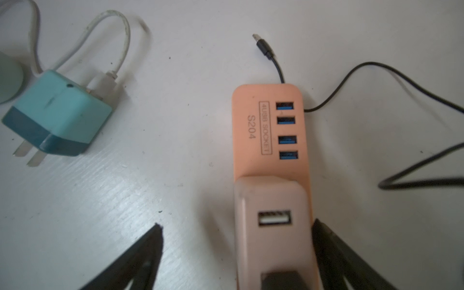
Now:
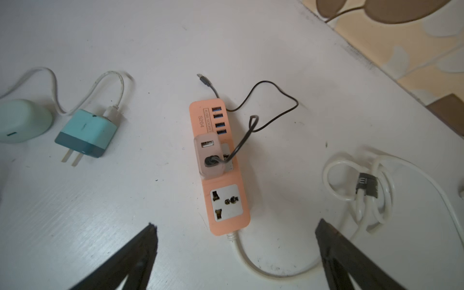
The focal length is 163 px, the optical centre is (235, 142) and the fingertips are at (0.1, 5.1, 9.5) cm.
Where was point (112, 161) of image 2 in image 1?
[96, 165]
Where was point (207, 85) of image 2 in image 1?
[267, 57]
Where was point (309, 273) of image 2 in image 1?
out of view
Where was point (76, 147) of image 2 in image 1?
[34, 138]
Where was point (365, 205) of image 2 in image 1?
out of view
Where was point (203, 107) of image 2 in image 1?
[260, 98]
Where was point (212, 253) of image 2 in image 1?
out of view
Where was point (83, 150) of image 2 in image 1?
[41, 144]
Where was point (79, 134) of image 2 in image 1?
[40, 116]
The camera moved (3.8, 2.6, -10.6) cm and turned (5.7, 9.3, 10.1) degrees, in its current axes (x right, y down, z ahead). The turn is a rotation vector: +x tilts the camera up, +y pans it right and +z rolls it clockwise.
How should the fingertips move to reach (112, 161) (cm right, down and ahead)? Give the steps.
In image 1: (96, 165)
Lens distortion: small
Corrected for the turn = (96, 165) rotated by (-5.7, -9.3, -10.1) degrees = (47, 219)
Parallax in x = 47 − 112 = -65 px
Pixels from centre = 47 − 235 = -188 px
Depth = (focal length × move right − pixels from centre × move ahead) / parallax = (163 × 3.8 − (-188) × (-10.6)) / (-65) = (619.4 − 1992.8) / (-65) = -1373.4 / (-65) = 21.1 cm
Right of the camera ≈ -16.1 cm
Down from the camera ≈ 2.4 cm
Offset = (right, down, depth) − fingertips = (-16.1, 2.4, 21.1) − (0.1, 5.1, 9.5) = (-16.2, -2.7, 11.6) cm
Would the fingertips close on that exact spot? no
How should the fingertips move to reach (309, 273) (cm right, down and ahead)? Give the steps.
In image 1: out of view, so can't triangulate
Estimated depth ≈ 21.7 cm
Right of the camera ≈ 9.8 cm
Down from the camera ≈ 16.4 cm
Offset = (right, down, depth) − fingertips = (9.8, 16.4, 21.7) − (0.1, 5.1, 9.5) = (9.7, 11.3, 12.2) cm
Would the fingertips close on that exact spot? no
